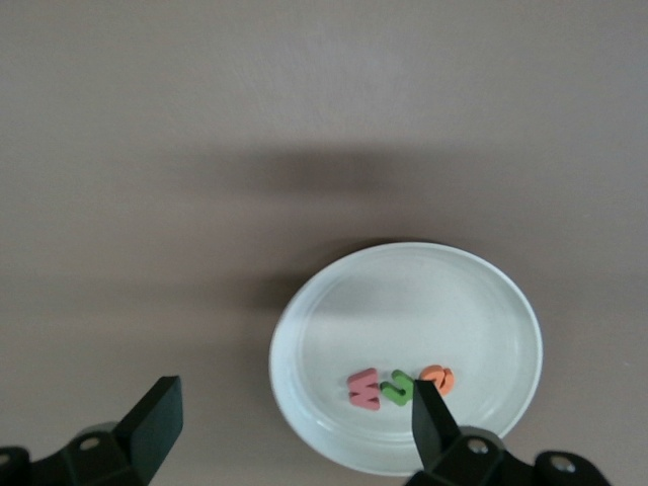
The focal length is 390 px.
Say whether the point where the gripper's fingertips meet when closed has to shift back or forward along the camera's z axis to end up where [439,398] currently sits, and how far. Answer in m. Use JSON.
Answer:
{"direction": "back", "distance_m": 0.033}

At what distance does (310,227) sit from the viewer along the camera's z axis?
282 mm

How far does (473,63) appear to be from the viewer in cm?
24.8

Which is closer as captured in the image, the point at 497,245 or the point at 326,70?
the point at 326,70

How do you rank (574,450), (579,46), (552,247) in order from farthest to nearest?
(574,450) > (552,247) > (579,46)

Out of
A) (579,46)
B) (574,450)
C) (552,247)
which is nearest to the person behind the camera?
(579,46)

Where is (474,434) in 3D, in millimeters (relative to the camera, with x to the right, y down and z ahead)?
(41, 53, 109)

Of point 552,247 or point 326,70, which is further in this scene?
point 552,247

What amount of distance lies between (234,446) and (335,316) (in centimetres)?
15.6

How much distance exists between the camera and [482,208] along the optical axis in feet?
0.902

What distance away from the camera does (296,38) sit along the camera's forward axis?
0.247 metres

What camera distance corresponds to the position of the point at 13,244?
29.3cm

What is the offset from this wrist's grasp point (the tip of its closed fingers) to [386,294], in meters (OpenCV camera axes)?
(0.055, -0.023, 0.128)

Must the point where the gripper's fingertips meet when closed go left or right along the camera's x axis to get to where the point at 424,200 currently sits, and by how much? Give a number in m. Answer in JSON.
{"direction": "right", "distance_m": 0.080}

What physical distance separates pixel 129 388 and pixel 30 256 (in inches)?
5.13

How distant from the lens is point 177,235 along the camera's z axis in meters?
0.287

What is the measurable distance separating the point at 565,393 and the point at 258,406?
252 millimetres

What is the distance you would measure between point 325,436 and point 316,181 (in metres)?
0.204

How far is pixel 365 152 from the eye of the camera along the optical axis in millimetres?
266

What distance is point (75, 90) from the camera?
0.260 meters

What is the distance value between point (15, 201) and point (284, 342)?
221 mm

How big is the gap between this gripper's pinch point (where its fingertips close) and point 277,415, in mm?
190

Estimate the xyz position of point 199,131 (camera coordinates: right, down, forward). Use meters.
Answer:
(-0.086, -0.077, 0.265)

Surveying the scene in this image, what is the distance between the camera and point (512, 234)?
28.0 centimetres

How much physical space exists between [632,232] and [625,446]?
190 millimetres

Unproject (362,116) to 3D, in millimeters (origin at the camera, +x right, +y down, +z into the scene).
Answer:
(24, -85, 260)

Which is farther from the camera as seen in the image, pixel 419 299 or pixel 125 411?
pixel 125 411
